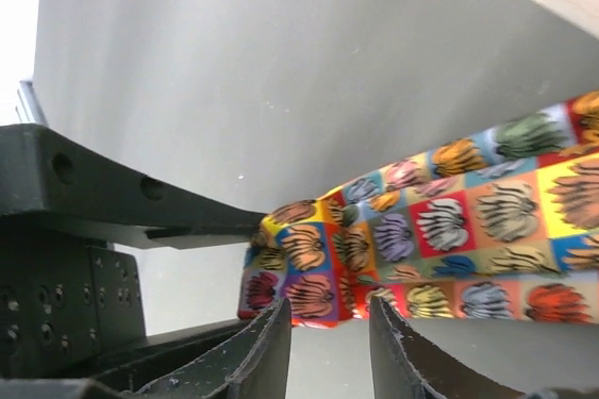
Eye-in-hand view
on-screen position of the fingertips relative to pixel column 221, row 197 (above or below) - below
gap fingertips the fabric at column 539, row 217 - 7.4 centimeters
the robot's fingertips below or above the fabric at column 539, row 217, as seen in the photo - below
